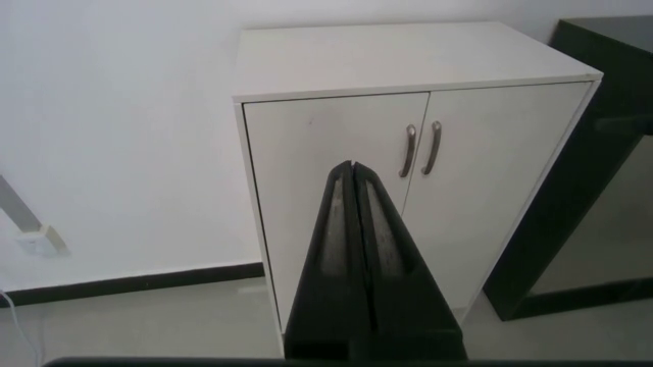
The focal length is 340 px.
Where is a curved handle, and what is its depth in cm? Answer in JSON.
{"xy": [436, 126], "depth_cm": 43.7}
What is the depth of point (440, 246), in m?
0.631
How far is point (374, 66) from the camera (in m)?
0.434
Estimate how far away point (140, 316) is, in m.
0.921
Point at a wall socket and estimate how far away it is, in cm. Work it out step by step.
Position in the image: (42, 244)
Opposite edges: (25, 250), (59, 237)
Size in pixels = √((59 − 25)² + (250 − 237)²) = 36 px
True size ≈ 8.1 cm
Depth = focal length × true size ÷ size in pixels = 340 × 8.1 ÷ 36 = 76.5 cm
